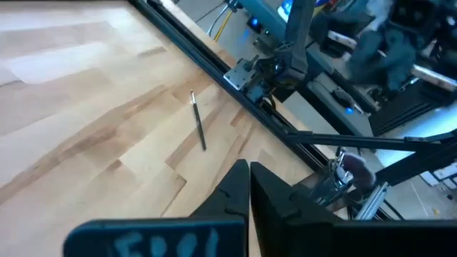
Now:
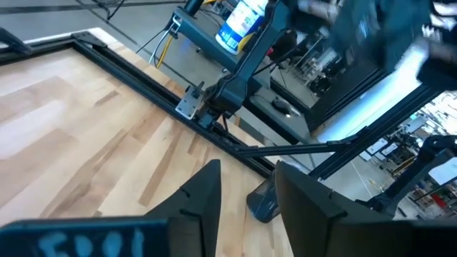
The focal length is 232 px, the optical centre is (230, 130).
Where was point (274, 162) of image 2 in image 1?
[328, 155]
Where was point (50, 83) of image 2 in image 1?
[98, 26]
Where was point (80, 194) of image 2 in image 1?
[103, 137]
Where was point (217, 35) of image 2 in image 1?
[280, 8]
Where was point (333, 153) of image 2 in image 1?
[412, 153]
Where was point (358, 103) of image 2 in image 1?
[432, 117]
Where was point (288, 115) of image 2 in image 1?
[349, 109]
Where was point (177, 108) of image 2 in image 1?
[225, 76]
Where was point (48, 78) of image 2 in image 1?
[97, 21]
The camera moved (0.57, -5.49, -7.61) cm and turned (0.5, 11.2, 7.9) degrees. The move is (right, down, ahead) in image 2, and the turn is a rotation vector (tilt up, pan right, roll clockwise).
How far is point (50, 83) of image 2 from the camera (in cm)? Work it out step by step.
In image 1: (98, 26)
Lens distortion: small
With the camera's turn undone = (98, 26) rotated by (-0.5, -11.2, -7.9) degrees = (14, 38)
Parallax in y = 38 − 83 = -45 px
Pixels from centre = 38 − 130 = -92 px
Depth = (focal length × move down − pixels from centre × move ahead) ÷ parallax = (232 × (-5.49) − (-92) × (-7.61)) ÷ (-45) = (-1273.68 − 700.12) ÷ (-45) = -1973.8 ÷ (-45) = 43.9 cm
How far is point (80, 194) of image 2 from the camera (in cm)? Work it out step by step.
In image 1: (103, 137)
Lens distortion: small
With the camera's turn undone = (103, 137) rotated by (-0.5, -11.2, -7.9) degrees = (39, 163)
Parallax in x = 39 − 80 = -41 px
Pixels from centre = 39 − 230 = -191 px
Depth = (focal length × move right − pixels from centre × move ahead) ÷ parallax = (232 × 0.57 − (-191) × (-7.61)) ÷ (-41) = (132.24 − 1453.51) ÷ (-41) = -1321.27 ÷ (-41) = 32.2 cm
